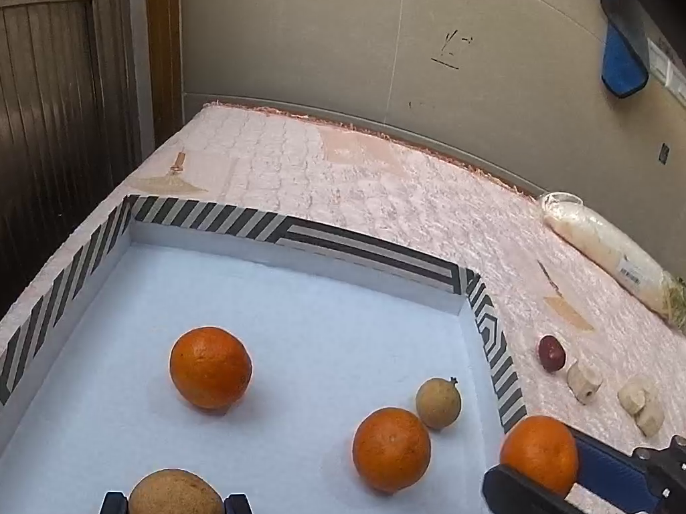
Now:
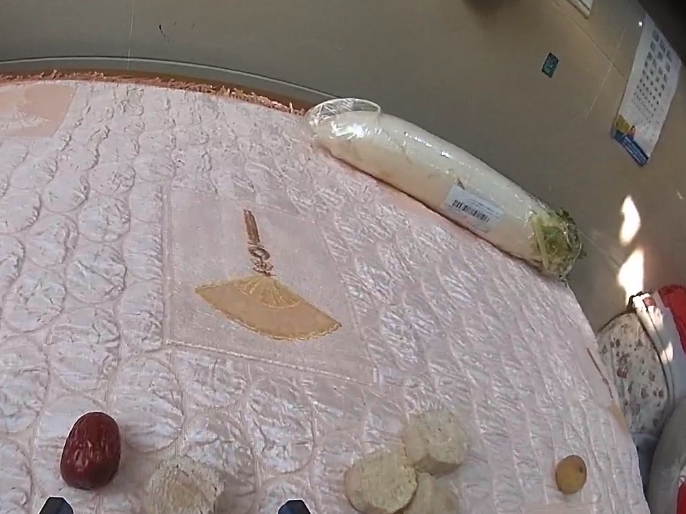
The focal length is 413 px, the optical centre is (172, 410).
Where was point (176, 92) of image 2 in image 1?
[450, 166]
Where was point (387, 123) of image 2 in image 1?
[586, 213]
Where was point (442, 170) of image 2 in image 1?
[615, 247]
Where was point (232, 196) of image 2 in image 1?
[527, 250]
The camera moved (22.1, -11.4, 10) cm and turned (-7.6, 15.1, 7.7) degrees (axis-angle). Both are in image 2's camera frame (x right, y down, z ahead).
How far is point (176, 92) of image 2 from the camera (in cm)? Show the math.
Same point in image 1: (450, 166)
Lens distortion: too large to triangulate
Estimated depth ≈ 32.9 cm
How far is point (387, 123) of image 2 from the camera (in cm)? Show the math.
Same point in image 1: (586, 213)
Lens distortion: too large to triangulate
Estimated depth ≈ 24.6 cm
